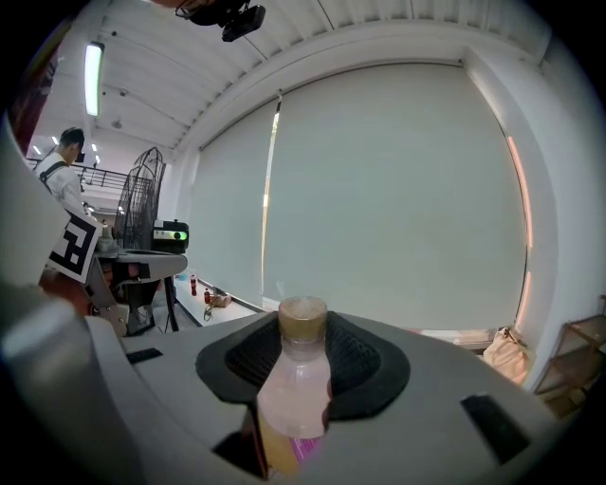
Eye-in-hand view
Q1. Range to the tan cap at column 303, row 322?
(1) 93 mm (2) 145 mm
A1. 1

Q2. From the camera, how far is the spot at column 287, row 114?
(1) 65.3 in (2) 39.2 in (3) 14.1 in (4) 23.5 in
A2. 2

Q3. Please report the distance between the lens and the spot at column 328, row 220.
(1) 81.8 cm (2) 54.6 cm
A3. 1

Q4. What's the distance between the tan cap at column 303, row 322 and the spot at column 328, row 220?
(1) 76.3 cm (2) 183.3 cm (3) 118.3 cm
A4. 1

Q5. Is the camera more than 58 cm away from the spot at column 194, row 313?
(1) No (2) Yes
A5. 2

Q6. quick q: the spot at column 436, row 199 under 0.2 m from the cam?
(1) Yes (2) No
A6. 2

